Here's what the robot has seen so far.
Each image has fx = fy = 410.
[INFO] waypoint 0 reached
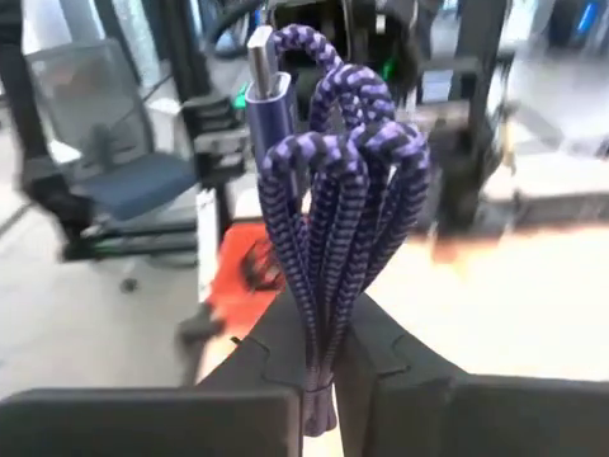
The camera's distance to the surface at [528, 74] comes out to 423 centimetres.
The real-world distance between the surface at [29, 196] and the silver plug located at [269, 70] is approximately 62 centimetres.
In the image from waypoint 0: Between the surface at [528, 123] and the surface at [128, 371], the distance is 322 centimetres.
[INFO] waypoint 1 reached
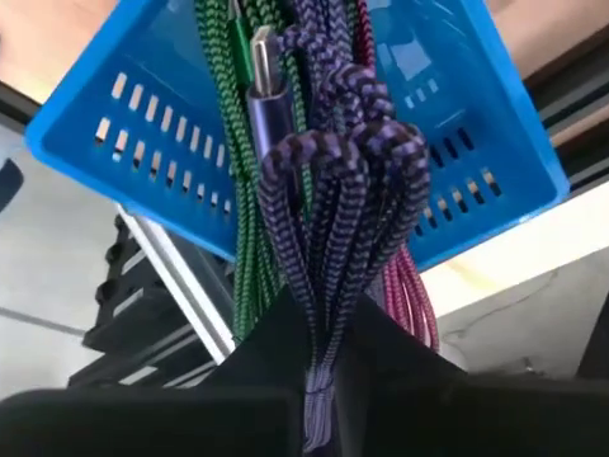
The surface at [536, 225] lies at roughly 28 centimetres from the camera.
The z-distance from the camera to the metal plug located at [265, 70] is 8 centimetres.
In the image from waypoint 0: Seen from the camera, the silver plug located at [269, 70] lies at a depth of 9 centimetres.
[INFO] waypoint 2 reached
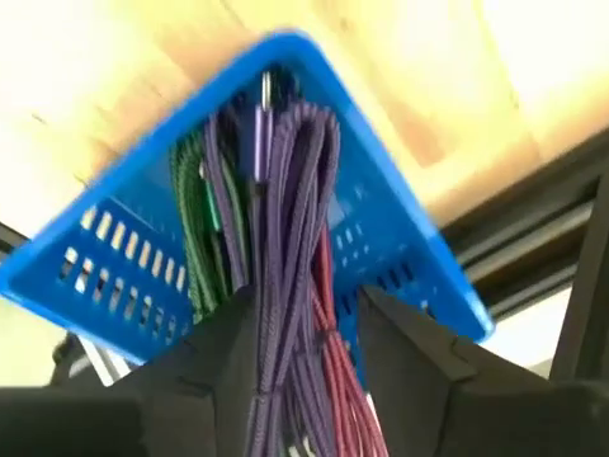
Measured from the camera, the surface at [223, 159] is 13 centimetres away.
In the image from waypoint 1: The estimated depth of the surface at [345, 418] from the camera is 8 centimetres.
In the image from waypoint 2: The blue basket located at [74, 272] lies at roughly 14 centimetres from the camera.
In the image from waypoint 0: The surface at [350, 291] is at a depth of 8 centimetres.
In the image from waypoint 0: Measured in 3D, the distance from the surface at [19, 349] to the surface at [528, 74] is 475 centimetres.
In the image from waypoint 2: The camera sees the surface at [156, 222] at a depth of 17 centimetres.
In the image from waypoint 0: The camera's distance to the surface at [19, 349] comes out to 160 centimetres.
